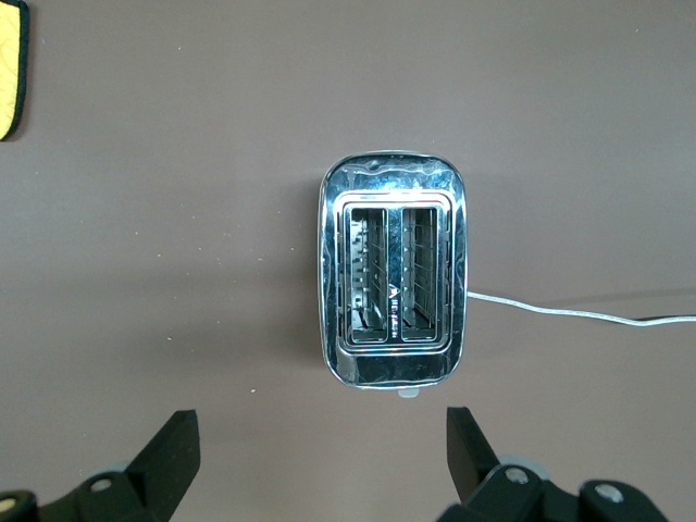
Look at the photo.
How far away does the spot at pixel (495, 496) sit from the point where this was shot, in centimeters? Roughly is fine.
About 10 centimeters.
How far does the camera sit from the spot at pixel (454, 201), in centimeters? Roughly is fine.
About 43 centimeters.
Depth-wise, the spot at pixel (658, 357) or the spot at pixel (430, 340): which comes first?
The spot at pixel (430, 340).
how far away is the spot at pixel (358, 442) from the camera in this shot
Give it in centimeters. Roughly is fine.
About 64 centimeters.
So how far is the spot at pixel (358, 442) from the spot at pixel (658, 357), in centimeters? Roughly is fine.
About 48 centimeters.
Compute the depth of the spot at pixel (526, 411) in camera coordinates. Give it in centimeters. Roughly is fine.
About 65 centimeters.
